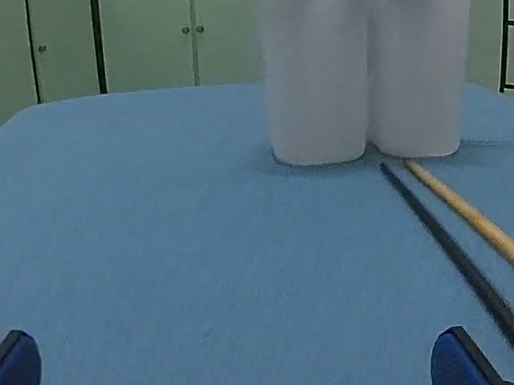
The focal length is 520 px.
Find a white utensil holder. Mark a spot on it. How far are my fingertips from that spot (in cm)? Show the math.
Where the fingertips would meet: at (235, 323), depth ~ 13.1 cm
White utensil holder: at (312, 25), depth ~ 30.6 cm
Ahead = object depth - fingertip depth = 30.6 - 13.1 = 17.5 cm
Right of the fingertips ~ 4.7 cm
Down from the fingertips ~ -13.7 cm
Total distance = sqrt(ahead**2 + right**2 + down**2) = sqrt(17.5**2 + 4.7**2 + (-13.7)**2) = 22.7 cm
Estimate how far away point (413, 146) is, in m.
0.344
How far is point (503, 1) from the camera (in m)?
1.511
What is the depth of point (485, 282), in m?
0.190
